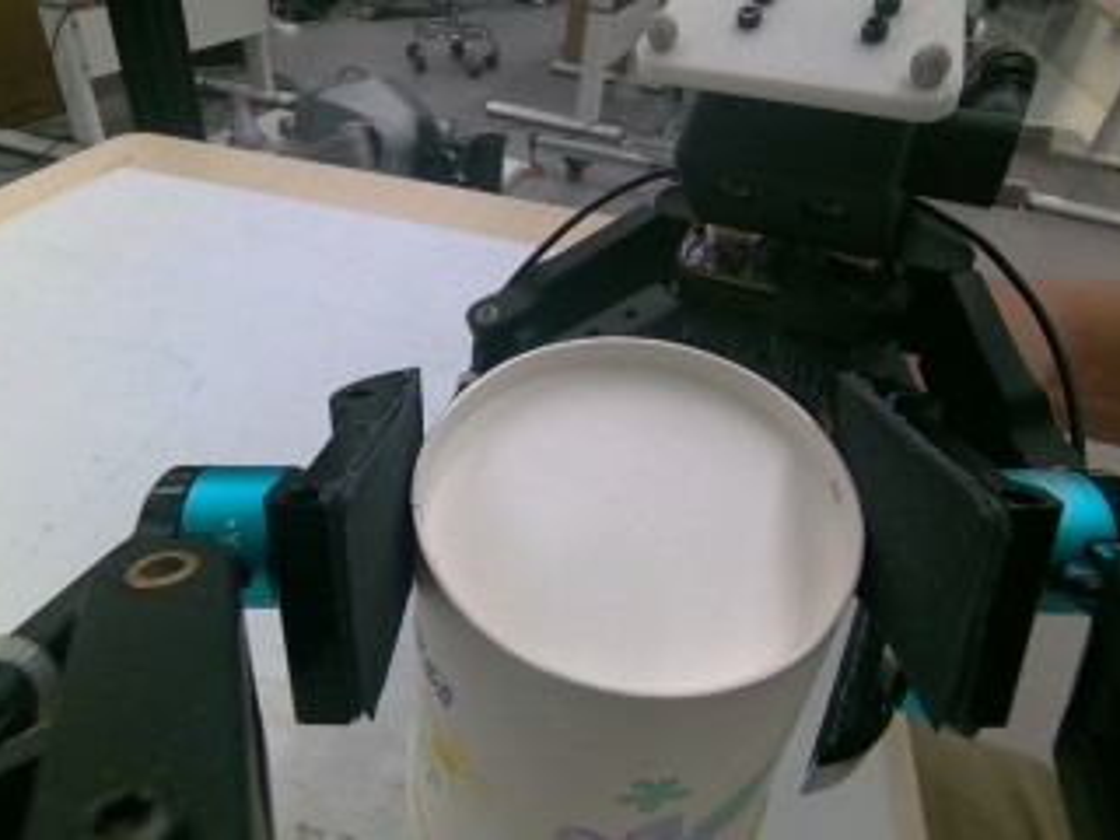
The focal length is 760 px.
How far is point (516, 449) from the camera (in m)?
0.097
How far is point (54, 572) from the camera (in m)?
0.265
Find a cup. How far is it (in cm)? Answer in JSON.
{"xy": [635, 509], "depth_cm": 9.3}
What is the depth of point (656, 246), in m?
0.180
